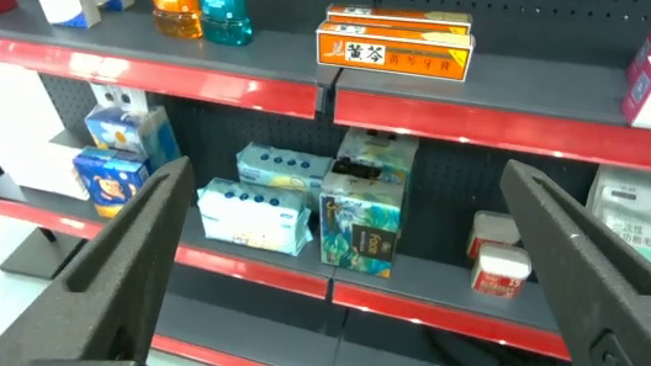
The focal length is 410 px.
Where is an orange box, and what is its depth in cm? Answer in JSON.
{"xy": [382, 48], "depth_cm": 49.0}
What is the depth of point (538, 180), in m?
0.12
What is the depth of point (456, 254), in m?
0.79
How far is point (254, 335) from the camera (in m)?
1.01
